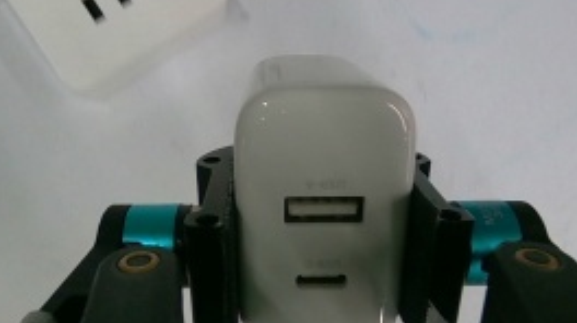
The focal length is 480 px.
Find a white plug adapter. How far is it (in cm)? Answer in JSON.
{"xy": [324, 142], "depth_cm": 8.6}
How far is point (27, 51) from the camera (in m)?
0.237
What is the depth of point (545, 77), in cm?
27.3
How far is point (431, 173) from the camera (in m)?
0.268
